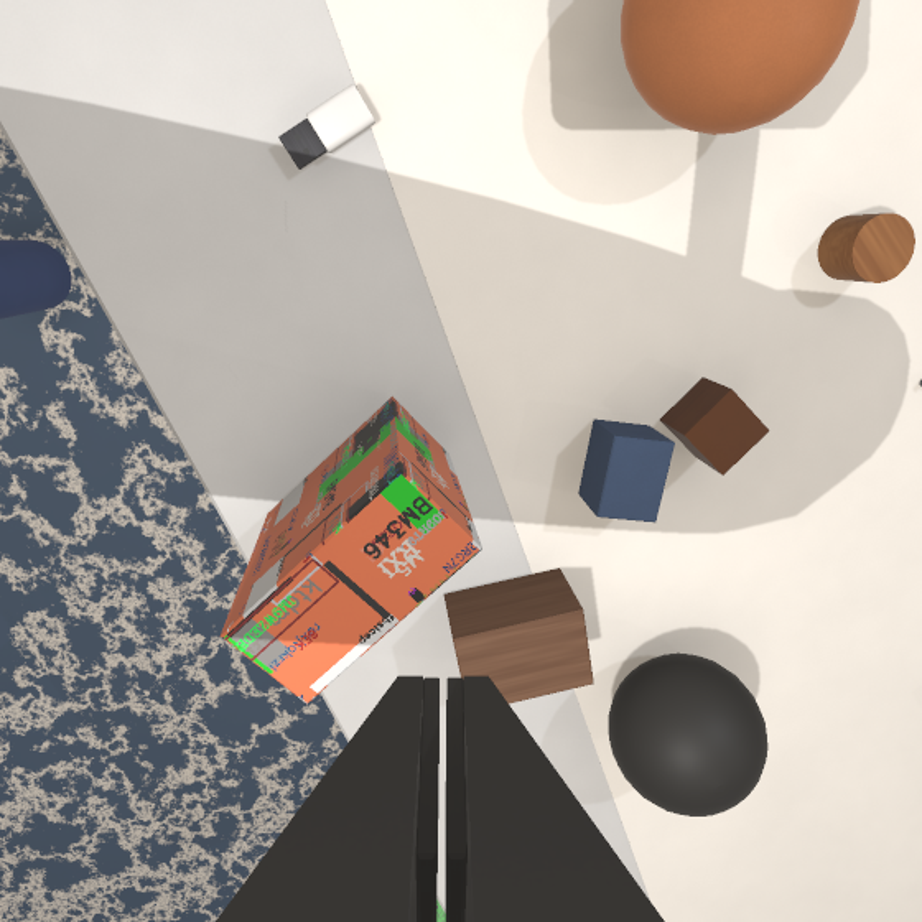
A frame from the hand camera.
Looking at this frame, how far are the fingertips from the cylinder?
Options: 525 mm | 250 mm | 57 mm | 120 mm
250 mm
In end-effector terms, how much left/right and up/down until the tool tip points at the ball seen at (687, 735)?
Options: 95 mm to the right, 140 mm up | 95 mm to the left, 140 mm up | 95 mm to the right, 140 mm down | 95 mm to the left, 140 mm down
95 mm to the right, 140 mm down
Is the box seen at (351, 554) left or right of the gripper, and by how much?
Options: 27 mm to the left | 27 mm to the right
27 mm to the left
